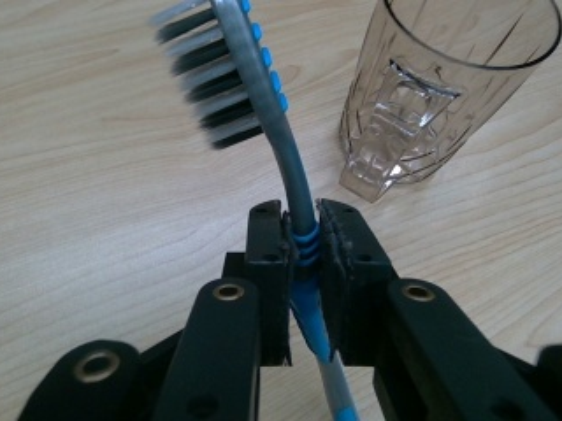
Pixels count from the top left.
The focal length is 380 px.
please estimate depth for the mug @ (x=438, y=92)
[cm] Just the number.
16.1
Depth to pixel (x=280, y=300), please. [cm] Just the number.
8.0
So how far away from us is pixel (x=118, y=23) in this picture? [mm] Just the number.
278
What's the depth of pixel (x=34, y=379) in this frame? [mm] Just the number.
174
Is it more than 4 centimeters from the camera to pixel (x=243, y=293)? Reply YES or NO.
YES
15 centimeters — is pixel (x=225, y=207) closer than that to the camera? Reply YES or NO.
NO
